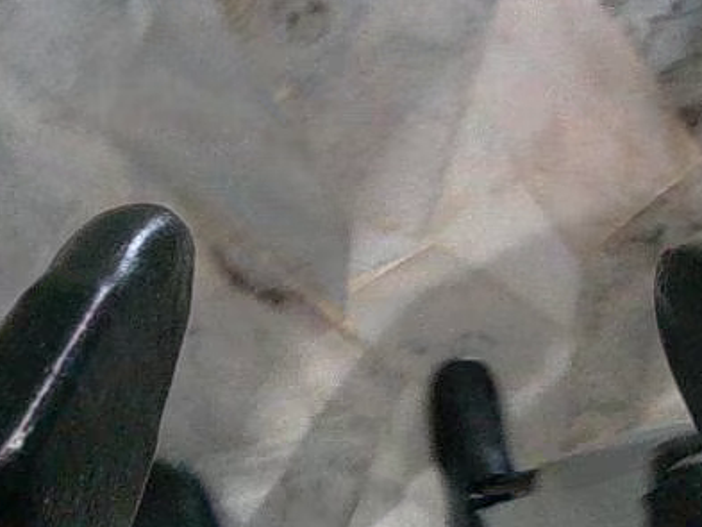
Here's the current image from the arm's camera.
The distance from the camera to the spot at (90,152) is 62.2 centimeters.
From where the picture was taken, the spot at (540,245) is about 72.0 centimeters away.
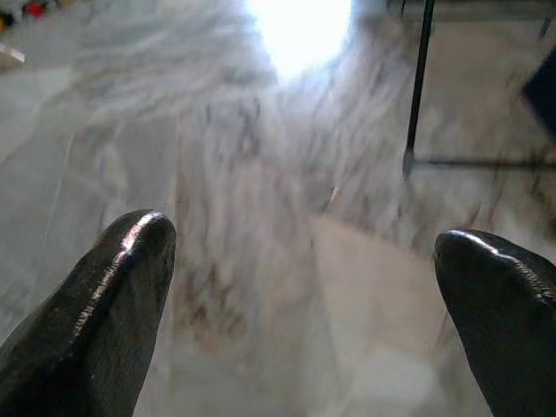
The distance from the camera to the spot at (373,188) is 96.0 centimeters.
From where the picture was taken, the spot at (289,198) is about 96.4 centimeters away.
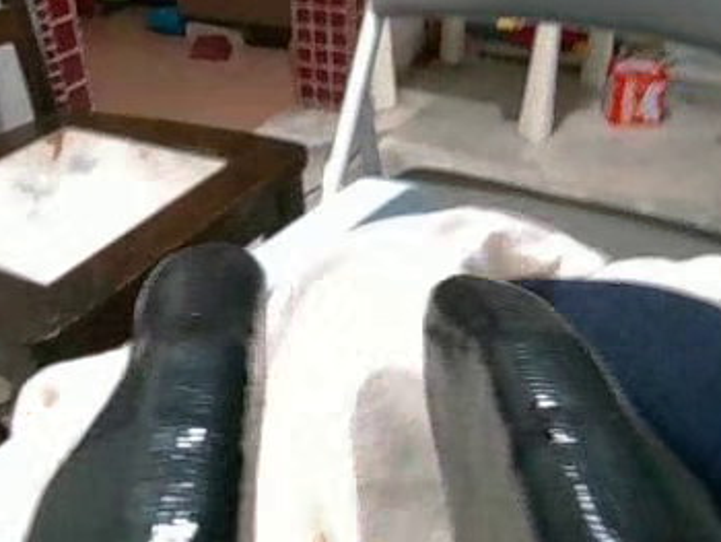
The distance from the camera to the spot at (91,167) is 95.7 centimeters.
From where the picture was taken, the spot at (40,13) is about 116.1 centimeters away.
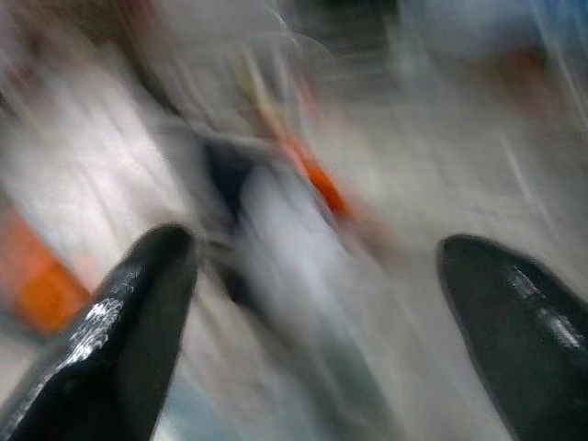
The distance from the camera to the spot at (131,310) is 6.2 centimeters.
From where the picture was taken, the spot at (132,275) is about 6.7 centimeters away.
